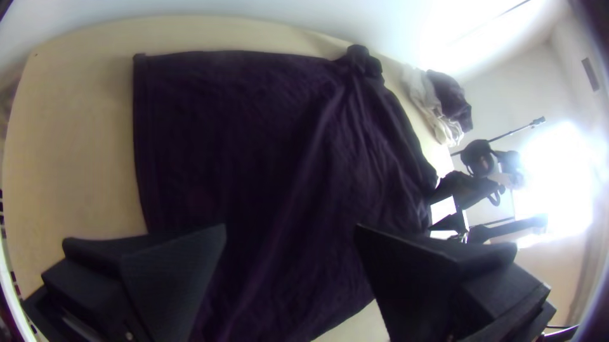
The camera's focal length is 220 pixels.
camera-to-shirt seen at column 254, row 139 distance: 29.7 centimeters
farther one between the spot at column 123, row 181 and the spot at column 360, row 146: the spot at column 360, row 146
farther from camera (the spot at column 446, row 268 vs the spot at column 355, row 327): the spot at column 355, row 327
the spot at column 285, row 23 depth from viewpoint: 51.7 centimeters
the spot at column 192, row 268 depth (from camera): 7.3 centimeters
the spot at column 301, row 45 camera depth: 41.0 centimeters
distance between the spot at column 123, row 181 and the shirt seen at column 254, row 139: 18.3 centimeters
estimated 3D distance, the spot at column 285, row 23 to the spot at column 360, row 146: 42.7 centimeters
